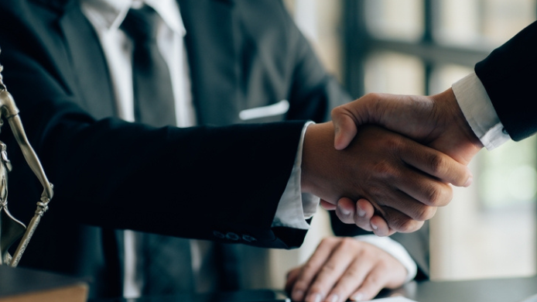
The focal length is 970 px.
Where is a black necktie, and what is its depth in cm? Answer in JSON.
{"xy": [156, 112], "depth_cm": 139.9}
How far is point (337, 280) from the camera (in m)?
1.135
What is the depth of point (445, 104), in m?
1.145
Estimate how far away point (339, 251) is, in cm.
118.1
